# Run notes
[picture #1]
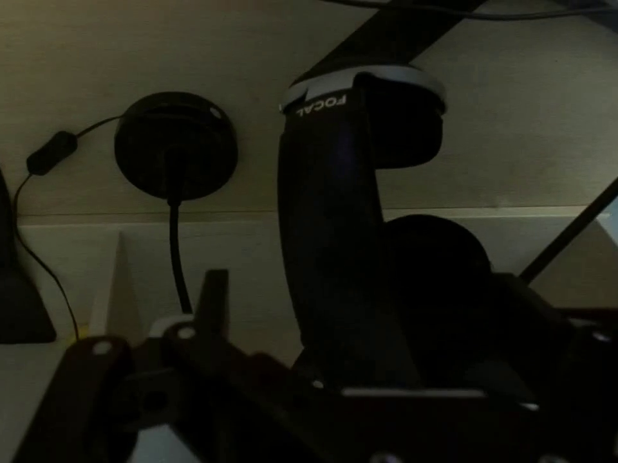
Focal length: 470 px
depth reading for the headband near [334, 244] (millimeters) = 208
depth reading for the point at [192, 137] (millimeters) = 431
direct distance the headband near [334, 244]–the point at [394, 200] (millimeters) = 369
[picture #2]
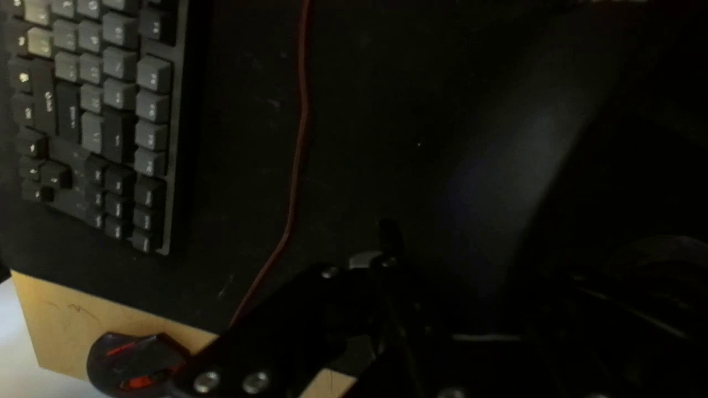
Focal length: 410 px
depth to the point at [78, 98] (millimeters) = 265
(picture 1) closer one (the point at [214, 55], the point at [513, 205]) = point at [214, 55]
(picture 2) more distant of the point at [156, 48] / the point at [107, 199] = point at [107, 199]
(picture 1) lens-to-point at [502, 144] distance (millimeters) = 524
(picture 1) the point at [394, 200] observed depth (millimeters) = 564
